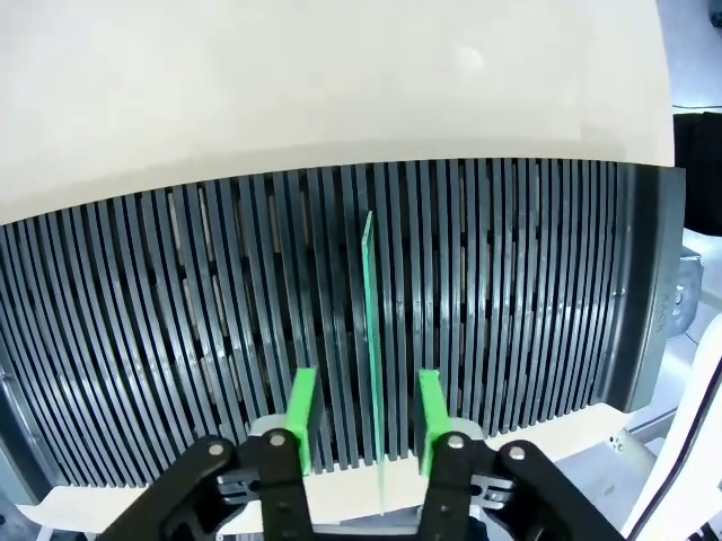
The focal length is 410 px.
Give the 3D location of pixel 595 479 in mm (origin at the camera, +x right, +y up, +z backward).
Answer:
(1224, -1039, -1679)

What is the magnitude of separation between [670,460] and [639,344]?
13.30 inches

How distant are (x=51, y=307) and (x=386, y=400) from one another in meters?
0.197

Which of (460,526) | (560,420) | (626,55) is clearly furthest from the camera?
(560,420)

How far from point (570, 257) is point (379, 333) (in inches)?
4.89

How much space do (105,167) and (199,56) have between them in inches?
3.00

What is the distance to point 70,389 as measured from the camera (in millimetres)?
184

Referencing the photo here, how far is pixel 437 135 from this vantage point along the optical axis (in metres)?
0.210

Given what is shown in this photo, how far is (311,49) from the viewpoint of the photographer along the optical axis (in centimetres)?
18.4

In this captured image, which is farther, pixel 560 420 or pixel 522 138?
pixel 560 420

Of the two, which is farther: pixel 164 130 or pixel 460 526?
pixel 164 130

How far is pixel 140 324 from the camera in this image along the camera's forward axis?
7.18 inches

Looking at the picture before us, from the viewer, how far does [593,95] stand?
219 millimetres

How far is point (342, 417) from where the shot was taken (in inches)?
8.81

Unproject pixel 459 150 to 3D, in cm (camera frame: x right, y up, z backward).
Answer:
(5.5, 7.4, -21.5)

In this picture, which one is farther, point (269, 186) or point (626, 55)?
point (626, 55)

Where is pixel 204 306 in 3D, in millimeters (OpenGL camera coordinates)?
(-78, -12, -190)

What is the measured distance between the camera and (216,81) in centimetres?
17.9

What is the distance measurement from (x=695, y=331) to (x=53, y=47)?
70.10 inches

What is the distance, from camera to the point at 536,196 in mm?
205

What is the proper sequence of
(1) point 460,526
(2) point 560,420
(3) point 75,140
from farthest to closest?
1. (2) point 560,420
2. (3) point 75,140
3. (1) point 460,526

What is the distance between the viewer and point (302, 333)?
0.204 meters

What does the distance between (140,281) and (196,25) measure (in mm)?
135
